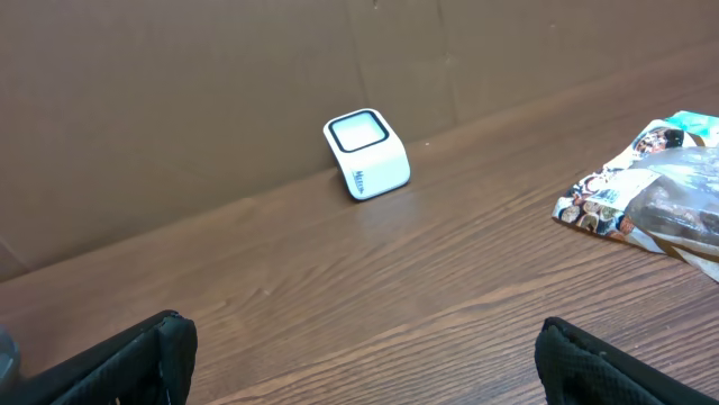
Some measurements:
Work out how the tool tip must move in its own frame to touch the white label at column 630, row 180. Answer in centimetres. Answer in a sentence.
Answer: Go 24 centimeters to the right, 5 centimeters down and 23 centimeters forward.
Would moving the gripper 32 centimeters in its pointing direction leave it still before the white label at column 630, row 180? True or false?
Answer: false
